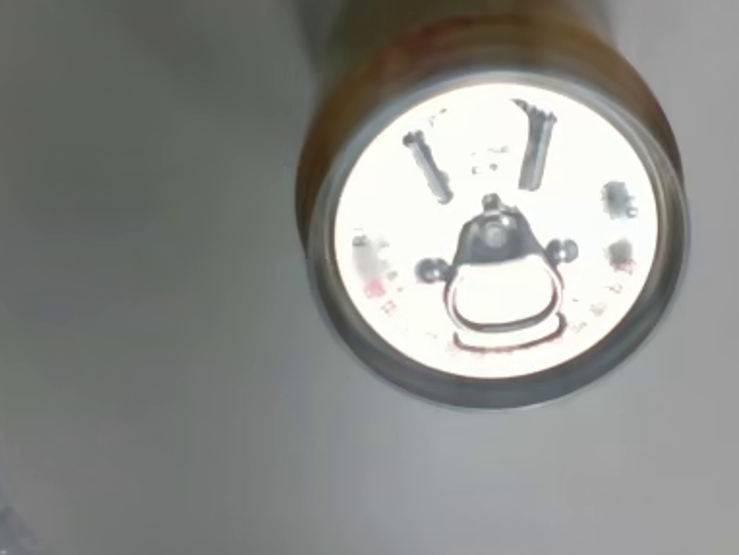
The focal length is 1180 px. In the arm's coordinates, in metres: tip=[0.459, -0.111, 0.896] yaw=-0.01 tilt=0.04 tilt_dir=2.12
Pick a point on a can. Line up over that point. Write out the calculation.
Can: pixel (490, 246)
Where the gripper would land: (424, 265)
Gap right in the picture ≈ 0.011 m
Gap up in the picture ≈ 0.003 m
Picture right, in the arm's axes = (cos(yaw), sin(yaw)) = (cos(-0.01), sin(-0.01)) = (1.000, -0.010)
Picture up, in the arm's axes = (-sin(yaw), cos(yaw)) = (0.010, 1.000)
Move = gap right × picture right + gap up × picture up = 0.011 × (1.000, -0.010) + 0.003 × (0.010, 1.000) = (0.011, 0.003) m
New position = tip + move = (0.459, -0.111) + (0.011, 0.003) = (0.470, -0.108) m
Distance to move = √(0.011² + 0.003²) = 0.011 m
Lined up before the move (within 0.02 m)? 0.011 < 0.02, so yes
